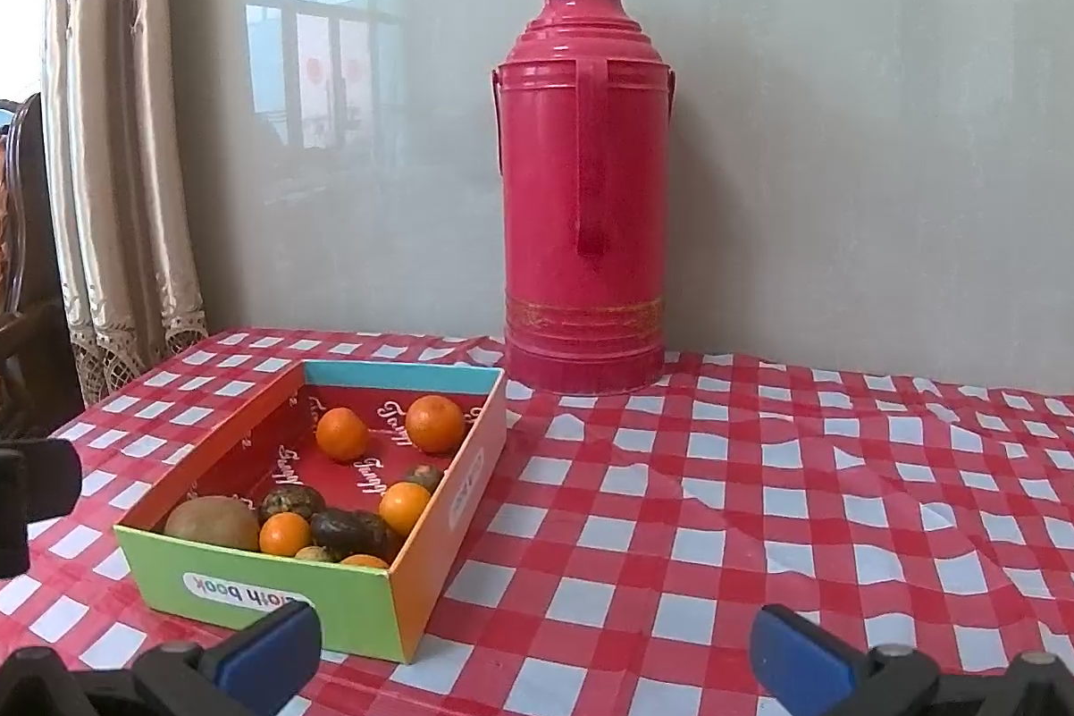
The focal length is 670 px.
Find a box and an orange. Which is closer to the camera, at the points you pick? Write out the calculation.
Box: at (373, 613), depth ≈ 28.1 cm
Orange: at (343, 436), depth ≈ 44.7 cm
Depths: 28.1 < 44.7
Closer: box
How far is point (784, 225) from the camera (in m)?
0.589
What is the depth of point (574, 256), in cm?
51.2
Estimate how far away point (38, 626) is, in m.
0.298
